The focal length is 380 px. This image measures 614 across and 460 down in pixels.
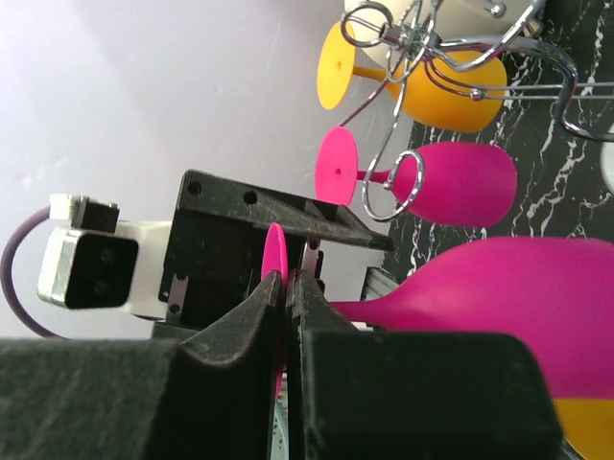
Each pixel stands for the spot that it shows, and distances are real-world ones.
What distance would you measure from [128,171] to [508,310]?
71.8cm

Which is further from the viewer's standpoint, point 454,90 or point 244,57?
point 244,57

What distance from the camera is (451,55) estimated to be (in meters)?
0.34

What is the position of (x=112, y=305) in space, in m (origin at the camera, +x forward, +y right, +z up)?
(0.212, -0.110, -0.040)

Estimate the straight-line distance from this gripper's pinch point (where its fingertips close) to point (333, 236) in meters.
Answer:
0.04

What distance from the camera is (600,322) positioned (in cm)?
14.1

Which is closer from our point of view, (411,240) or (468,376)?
(468,376)

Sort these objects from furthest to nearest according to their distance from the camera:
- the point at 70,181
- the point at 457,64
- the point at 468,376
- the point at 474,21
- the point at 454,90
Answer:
the point at 70,181 > the point at 474,21 > the point at 454,90 > the point at 457,64 > the point at 468,376

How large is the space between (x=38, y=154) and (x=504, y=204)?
741 mm

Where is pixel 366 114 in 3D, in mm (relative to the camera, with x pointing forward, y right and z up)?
(814, 128, 257)

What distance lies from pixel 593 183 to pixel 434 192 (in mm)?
247

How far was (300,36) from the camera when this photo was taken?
2.438 ft

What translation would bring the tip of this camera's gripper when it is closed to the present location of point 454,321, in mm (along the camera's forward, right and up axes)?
(5, 68, -19)

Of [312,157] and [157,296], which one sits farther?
[312,157]

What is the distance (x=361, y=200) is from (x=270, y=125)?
0.850 ft

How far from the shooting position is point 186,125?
721 mm

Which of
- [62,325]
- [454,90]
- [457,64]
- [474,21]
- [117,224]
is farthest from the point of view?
[62,325]

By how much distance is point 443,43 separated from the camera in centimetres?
24.7

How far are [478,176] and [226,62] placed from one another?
561mm

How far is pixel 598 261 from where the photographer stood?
0.15 meters

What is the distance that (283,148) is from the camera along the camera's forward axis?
0.78 metres

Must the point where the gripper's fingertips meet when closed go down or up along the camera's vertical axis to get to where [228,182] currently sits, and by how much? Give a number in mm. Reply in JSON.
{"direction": "up", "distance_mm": 45}

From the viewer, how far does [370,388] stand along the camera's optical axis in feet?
0.10

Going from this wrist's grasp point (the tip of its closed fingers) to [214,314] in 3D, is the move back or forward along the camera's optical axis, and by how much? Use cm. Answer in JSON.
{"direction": "forward", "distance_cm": 7.4}

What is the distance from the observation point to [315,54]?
0.76 meters

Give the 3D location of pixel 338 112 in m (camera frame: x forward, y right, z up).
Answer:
(0.798, 0.065, 0.256)

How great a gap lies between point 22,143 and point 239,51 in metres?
0.42
